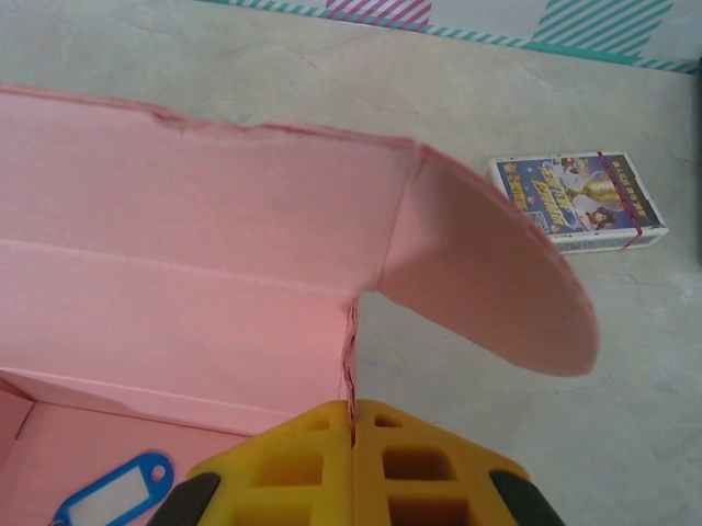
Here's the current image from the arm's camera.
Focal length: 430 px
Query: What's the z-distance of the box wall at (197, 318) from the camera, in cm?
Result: Around 10.9 cm.
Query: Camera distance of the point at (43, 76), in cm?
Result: I'd say 30.2 cm.
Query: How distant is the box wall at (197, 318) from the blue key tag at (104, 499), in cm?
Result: About 12.9 cm apart.
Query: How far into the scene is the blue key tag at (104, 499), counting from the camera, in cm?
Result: Its depth is about 18.0 cm.
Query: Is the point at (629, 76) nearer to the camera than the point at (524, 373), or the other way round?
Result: The point at (524, 373), it seems.
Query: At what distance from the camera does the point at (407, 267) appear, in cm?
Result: Around 7.9 cm.
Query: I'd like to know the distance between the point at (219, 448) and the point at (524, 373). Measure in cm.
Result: That's roughly 15.1 cm.
